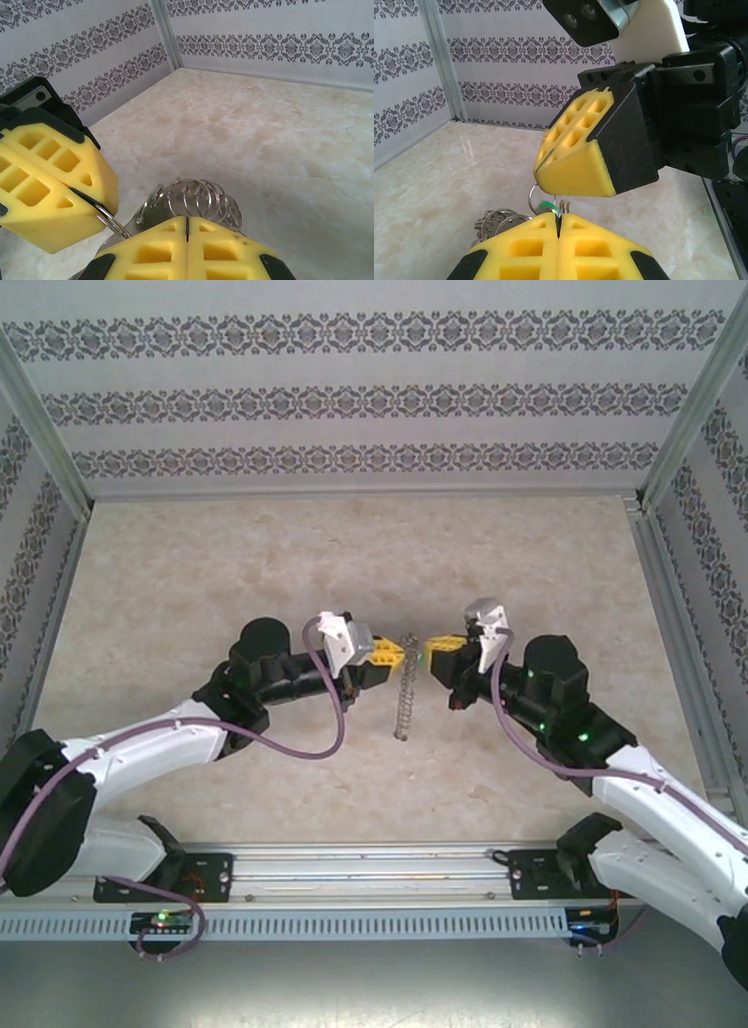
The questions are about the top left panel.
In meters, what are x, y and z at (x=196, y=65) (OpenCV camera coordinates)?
(0.033, -0.286, 0.855)

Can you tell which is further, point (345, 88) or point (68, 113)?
point (345, 88)

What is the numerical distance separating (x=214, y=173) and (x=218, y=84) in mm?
353

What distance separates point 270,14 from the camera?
0.553m

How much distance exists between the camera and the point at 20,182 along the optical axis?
0.102 meters

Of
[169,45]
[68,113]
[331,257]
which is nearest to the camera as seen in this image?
[68,113]

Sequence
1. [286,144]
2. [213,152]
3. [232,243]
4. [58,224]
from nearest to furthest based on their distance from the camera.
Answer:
[232,243], [58,224], [286,144], [213,152]

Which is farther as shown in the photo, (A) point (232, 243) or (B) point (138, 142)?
(B) point (138, 142)

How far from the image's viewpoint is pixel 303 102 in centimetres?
50.4

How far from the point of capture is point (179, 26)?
0.796 metres

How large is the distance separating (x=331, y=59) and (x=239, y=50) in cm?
25.2

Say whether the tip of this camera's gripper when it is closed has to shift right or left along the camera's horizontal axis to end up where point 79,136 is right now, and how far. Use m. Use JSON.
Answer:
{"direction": "left", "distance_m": 0.055}

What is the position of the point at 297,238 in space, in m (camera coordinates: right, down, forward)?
(0.143, 0.125, 0.296)

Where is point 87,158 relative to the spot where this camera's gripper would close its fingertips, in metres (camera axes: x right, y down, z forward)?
(-0.048, -0.028, 0.016)

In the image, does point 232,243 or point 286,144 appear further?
point 286,144

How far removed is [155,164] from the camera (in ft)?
1.592

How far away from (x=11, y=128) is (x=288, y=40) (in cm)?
60.9

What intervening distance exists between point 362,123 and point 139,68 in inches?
26.79

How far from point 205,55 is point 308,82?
351 millimetres

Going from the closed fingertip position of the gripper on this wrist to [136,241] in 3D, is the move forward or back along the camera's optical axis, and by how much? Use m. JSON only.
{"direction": "back", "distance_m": 0.023}

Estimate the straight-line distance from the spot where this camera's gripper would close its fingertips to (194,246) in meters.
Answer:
0.026

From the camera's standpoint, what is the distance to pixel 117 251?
0.065 meters

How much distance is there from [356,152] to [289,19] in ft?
1.136

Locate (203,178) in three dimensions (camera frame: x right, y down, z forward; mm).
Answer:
(29, 66, 419)

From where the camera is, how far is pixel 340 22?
0.464 metres

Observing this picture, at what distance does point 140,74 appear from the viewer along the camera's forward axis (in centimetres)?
83.0

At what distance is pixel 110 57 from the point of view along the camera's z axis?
0.742 metres
